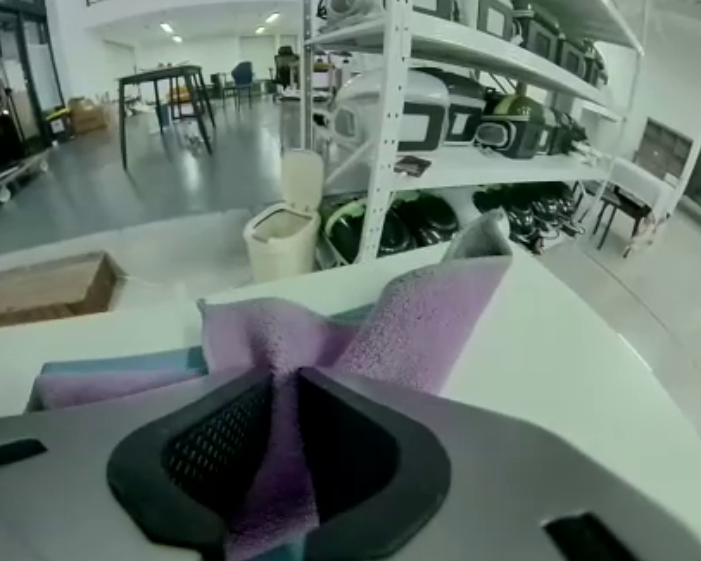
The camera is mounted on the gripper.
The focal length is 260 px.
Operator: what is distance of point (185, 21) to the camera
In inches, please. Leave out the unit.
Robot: 115.7
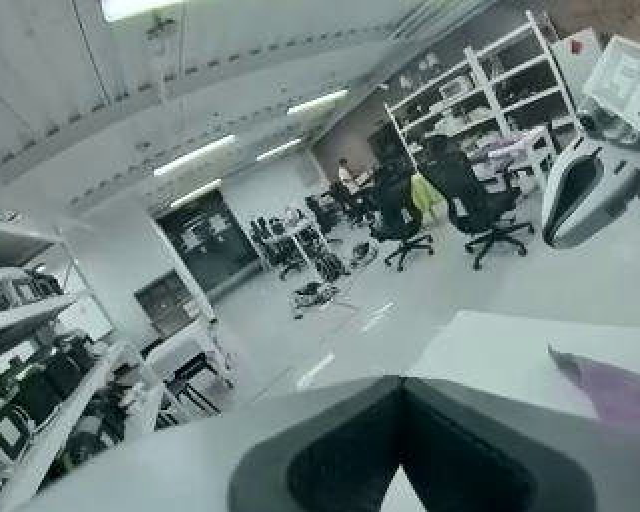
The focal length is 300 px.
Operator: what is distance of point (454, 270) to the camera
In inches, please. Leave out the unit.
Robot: 101.7
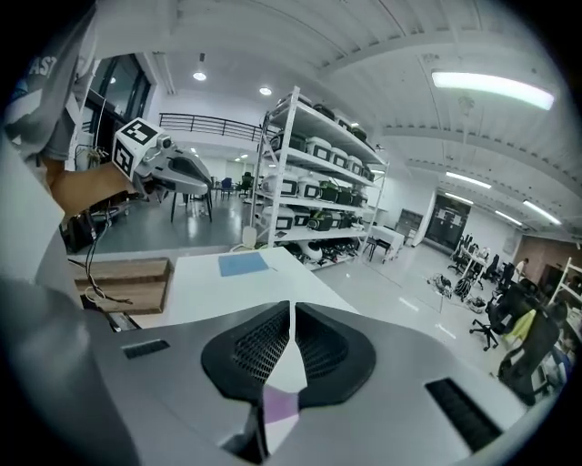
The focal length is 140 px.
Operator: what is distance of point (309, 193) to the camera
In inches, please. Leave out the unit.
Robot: 57.4
